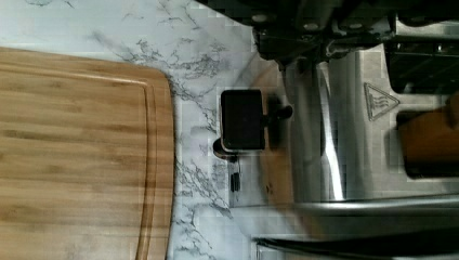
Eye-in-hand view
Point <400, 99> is 192 mm above the work surface.
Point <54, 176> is 18 mm above the work surface.
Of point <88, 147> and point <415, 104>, point <415, 104> is higher.
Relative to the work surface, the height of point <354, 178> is 184 mm.
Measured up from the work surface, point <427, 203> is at 189 mm.
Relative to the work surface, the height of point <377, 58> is 190 mm.
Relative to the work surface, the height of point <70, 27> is 0 mm.
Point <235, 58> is 0 mm above the work surface.
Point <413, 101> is 192 mm above the work surface.
